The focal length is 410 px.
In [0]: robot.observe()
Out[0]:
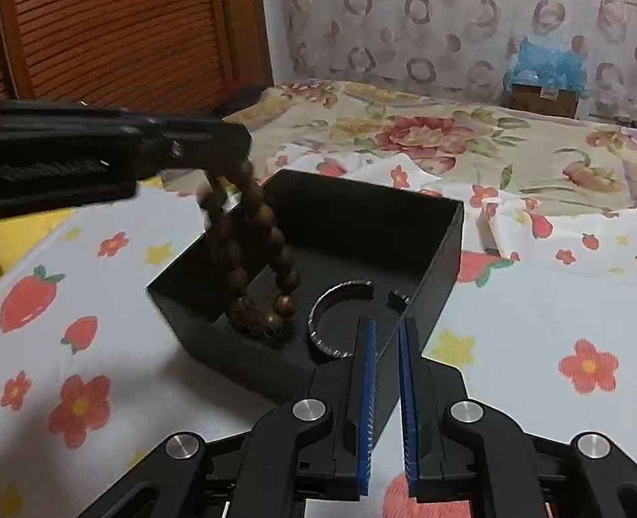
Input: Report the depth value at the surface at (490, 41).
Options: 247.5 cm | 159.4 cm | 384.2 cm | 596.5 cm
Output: 159.4 cm
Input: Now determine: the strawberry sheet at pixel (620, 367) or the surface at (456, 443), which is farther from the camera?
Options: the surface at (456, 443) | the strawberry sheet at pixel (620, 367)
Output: the strawberry sheet at pixel (620, 367)
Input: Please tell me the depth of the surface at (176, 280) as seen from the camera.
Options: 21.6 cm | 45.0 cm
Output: 21.6 cm
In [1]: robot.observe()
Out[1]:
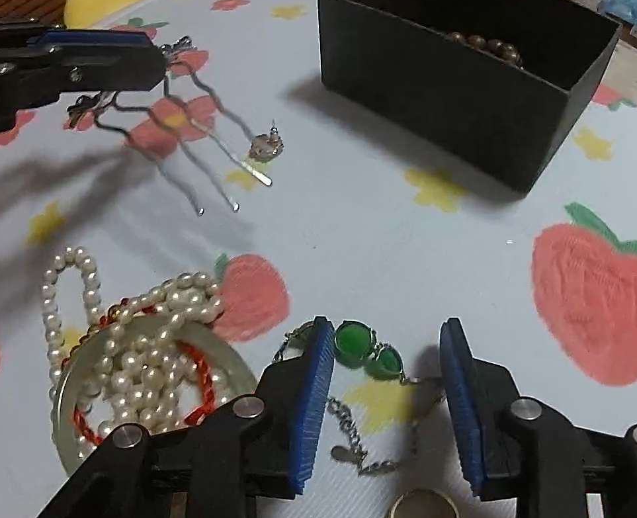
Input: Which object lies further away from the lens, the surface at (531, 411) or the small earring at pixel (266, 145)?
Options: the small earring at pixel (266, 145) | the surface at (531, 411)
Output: the small earring at pixel (266, 145)
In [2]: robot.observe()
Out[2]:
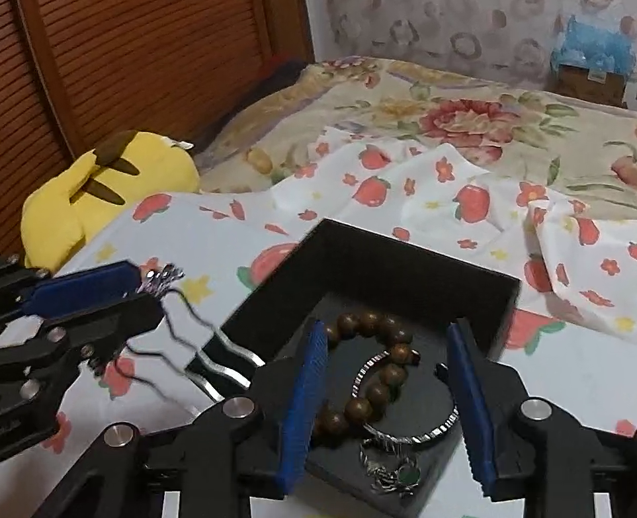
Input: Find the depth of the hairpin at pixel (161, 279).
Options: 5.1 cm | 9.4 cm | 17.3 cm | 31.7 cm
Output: 17.3 cm
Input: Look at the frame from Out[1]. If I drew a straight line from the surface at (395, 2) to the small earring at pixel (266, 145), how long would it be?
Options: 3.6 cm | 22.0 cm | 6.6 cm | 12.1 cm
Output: 12.1 cm
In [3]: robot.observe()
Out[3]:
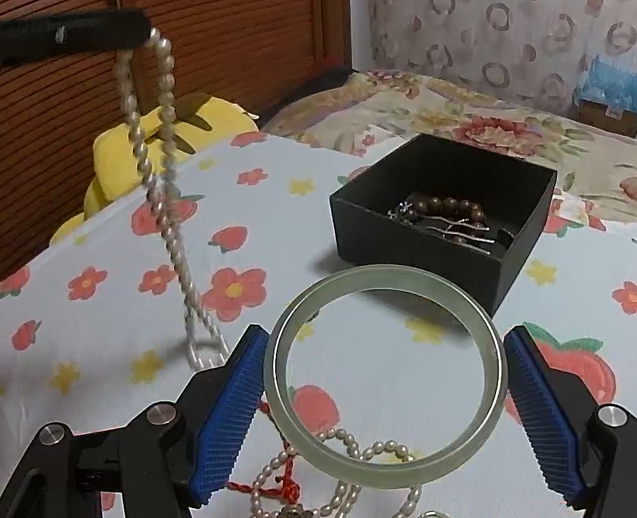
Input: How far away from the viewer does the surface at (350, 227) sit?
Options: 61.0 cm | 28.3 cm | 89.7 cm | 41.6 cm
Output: 28.3 cm
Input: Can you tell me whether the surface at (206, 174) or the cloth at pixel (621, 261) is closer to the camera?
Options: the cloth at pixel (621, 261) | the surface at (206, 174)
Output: the cloth at pixel (621, 261)
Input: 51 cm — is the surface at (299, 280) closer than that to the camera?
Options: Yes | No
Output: Yes
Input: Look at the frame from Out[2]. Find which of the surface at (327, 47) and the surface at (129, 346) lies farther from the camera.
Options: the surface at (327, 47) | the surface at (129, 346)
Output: the surface at (327, 47)
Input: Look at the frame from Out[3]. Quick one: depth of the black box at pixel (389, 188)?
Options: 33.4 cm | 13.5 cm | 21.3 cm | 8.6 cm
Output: 33.4 cm
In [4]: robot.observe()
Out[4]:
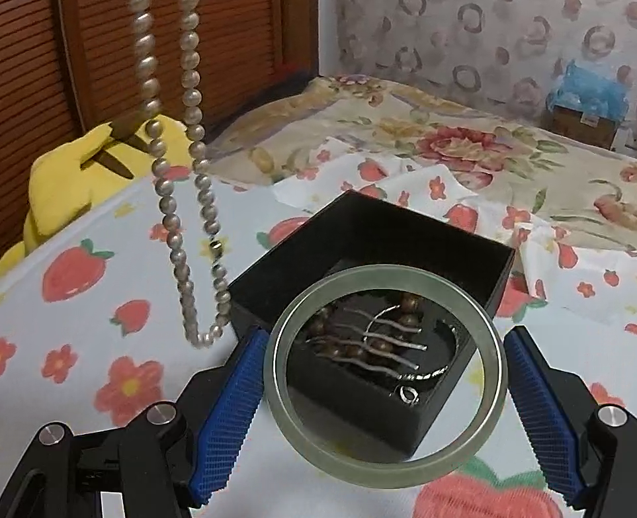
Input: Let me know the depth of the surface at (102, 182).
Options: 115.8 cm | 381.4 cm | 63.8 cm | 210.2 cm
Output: 63.8 cm
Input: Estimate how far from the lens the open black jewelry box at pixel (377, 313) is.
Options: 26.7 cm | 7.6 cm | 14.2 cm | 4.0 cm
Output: 26.7 cm
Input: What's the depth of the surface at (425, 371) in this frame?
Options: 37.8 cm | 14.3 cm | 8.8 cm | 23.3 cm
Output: 23.3 cm
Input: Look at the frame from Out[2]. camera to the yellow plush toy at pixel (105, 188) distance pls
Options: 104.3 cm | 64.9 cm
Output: 64.9 cm
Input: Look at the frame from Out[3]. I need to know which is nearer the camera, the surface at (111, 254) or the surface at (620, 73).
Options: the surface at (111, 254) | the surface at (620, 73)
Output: the surface at (111, 254)
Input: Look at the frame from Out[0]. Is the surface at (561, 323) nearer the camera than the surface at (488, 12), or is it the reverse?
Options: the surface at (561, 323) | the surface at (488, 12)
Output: the surface at (561, 323)
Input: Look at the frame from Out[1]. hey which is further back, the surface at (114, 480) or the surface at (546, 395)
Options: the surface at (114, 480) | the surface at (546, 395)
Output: the surface at (546, 395)
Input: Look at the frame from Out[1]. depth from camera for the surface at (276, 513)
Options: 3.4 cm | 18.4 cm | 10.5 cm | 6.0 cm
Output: 10.5 cm
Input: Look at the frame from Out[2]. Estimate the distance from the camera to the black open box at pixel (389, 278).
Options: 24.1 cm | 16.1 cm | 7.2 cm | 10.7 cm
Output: 24.1 cm
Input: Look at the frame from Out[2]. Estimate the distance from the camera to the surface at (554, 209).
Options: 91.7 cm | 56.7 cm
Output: 56.7 cm
